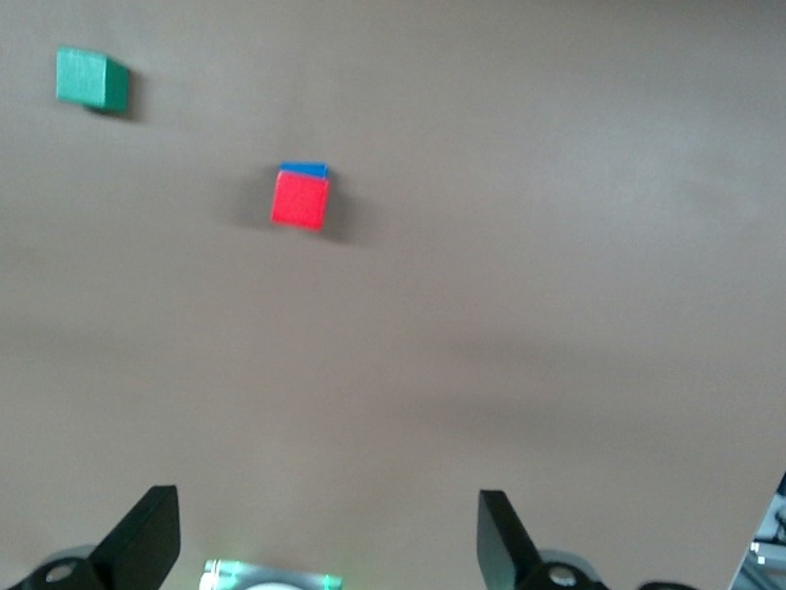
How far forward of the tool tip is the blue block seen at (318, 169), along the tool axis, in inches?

~15.7 in.

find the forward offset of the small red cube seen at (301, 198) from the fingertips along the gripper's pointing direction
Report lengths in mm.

~365 mm.

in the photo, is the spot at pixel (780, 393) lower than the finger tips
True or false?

False.

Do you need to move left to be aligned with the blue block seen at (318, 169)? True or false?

True.

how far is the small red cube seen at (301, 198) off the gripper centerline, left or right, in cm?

Left: 5.2 cm.

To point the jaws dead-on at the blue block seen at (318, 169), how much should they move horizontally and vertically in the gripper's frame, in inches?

Left: 1.5 in, then up: 6.7 in.

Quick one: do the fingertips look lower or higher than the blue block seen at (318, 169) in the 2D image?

Lower.

